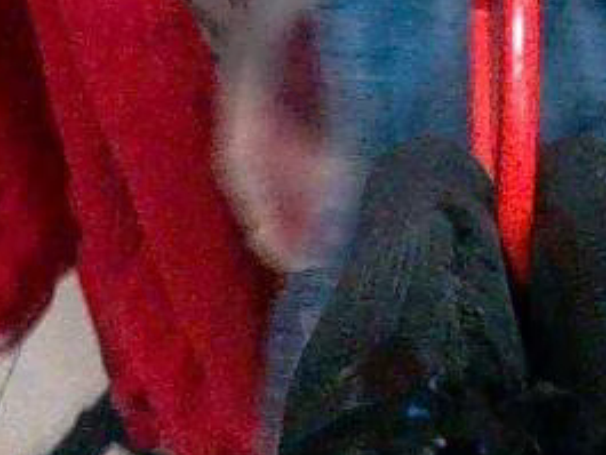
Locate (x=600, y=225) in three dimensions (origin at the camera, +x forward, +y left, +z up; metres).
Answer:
(0.072, -0.024, 0.000)

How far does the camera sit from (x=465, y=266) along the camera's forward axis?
2.68 inches

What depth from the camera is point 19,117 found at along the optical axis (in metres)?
0.334

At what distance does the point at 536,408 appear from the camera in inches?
2.49

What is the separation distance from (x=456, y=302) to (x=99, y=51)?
23.0 cm

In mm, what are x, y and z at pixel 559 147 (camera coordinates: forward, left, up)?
(87, -25, 8)

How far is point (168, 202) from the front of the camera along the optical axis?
1.030 ft

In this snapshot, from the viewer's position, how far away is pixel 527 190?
0.267 ft

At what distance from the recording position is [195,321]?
353 millimetres

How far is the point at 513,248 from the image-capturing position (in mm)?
79

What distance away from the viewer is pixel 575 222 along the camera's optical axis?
0.074 metres

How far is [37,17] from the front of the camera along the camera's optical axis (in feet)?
0.945

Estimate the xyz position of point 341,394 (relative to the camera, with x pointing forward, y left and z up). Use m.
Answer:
(0.063, -0.003, -0.011)
